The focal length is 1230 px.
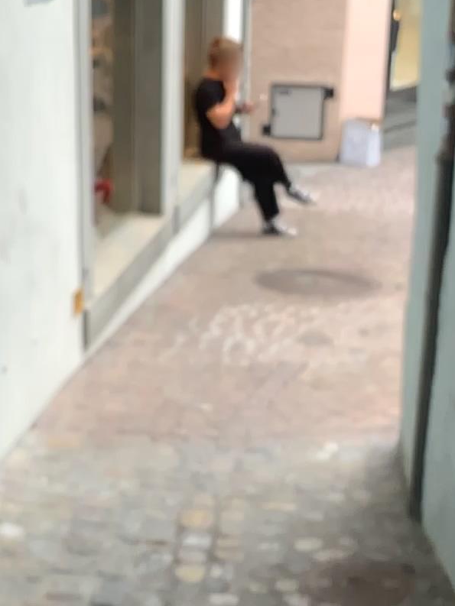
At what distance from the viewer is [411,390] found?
3.75 metres

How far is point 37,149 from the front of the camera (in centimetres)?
471

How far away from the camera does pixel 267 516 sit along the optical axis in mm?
3862

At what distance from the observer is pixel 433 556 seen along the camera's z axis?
3.46 metres

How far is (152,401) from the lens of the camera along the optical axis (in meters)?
4.89
